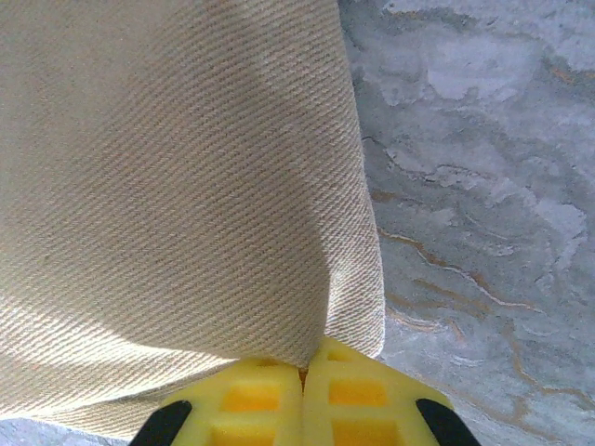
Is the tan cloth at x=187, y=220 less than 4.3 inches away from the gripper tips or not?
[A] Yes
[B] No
A
